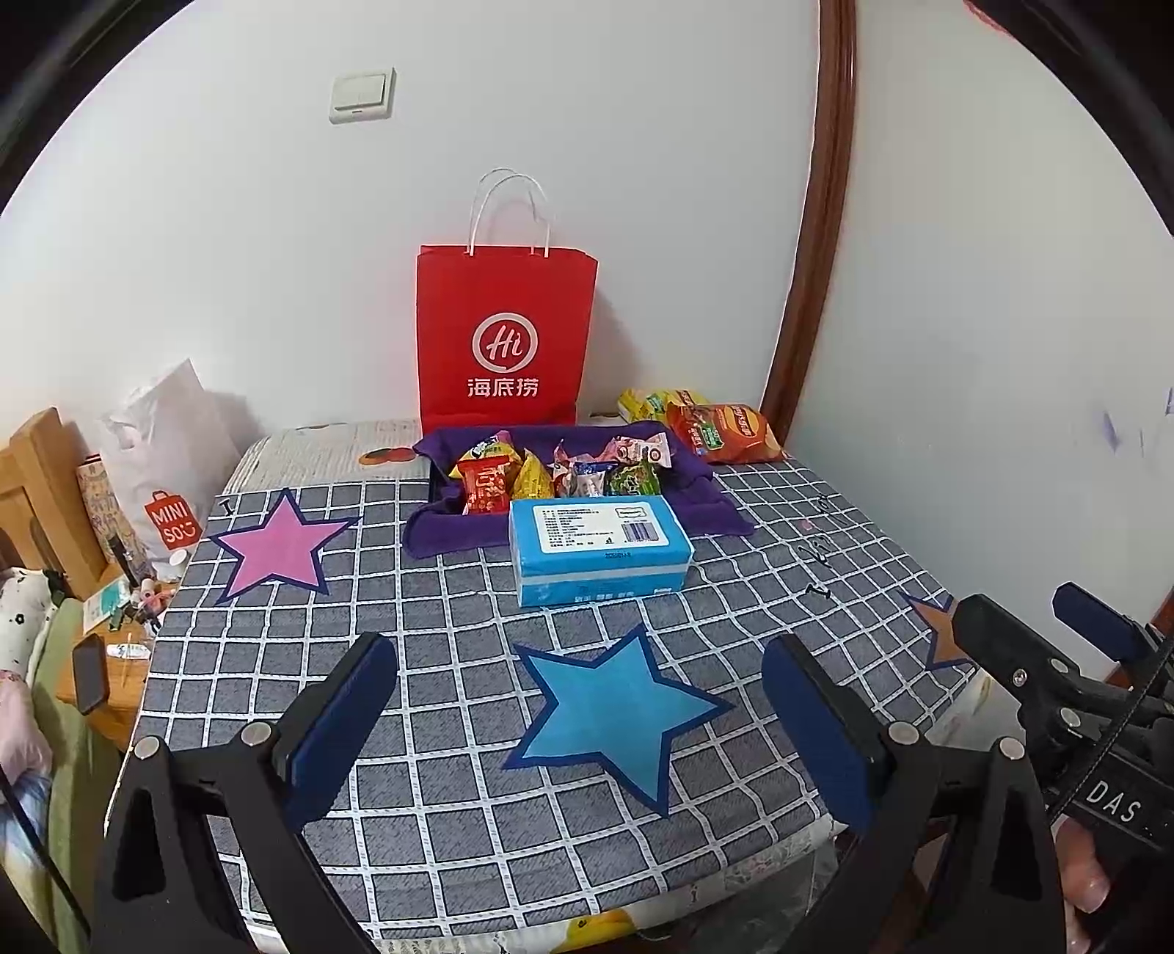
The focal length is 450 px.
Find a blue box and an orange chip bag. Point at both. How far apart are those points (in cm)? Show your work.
Blue box: at (577, 548), depth ≈ 37.7 cm
Orange chip bag: at (719, 432), depth ≈ 64.5 cm
Gap across the image ≈ 25.8 cm
Depth gap = 64.5 − 37.7 = 26.8 cm
Total distance = √(gap across the image² + depth gap²) = √(25.8² + 26.8²) = 37.2 cm
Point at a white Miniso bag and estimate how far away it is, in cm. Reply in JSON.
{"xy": [197, 455], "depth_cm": 46.3}
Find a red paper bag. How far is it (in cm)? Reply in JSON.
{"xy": [503, 316], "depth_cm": 52.5}
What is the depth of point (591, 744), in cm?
28.0
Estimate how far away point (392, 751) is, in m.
0.252
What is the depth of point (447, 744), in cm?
26.5
